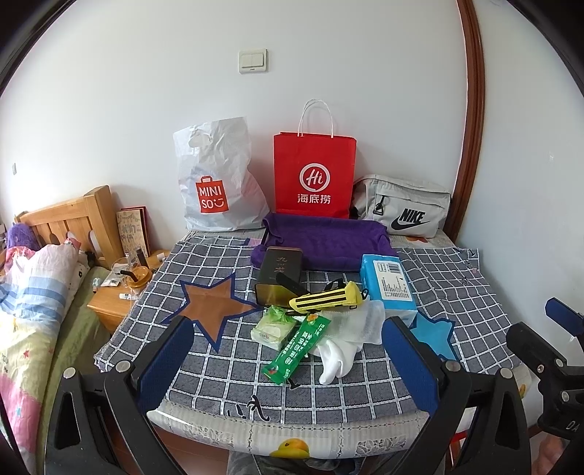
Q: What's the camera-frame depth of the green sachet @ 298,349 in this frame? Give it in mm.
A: Roughly 316 millimeters.
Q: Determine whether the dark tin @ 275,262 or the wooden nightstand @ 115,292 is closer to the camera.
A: Should be the dark tin.
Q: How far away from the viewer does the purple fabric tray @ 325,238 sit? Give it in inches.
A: I'd estimate 24.5 inches.
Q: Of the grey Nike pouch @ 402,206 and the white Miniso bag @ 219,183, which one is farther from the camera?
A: The grey Nike pouch is deeper.
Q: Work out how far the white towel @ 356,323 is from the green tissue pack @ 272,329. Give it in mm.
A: That's roughly 135 millimeters.
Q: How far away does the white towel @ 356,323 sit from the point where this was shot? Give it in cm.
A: Depth: 32.8 centimeters.
